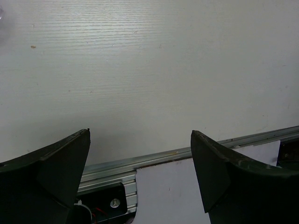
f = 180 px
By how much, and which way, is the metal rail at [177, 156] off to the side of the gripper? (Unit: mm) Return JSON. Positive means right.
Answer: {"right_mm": 72}
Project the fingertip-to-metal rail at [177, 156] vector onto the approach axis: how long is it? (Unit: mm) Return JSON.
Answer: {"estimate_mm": 94}
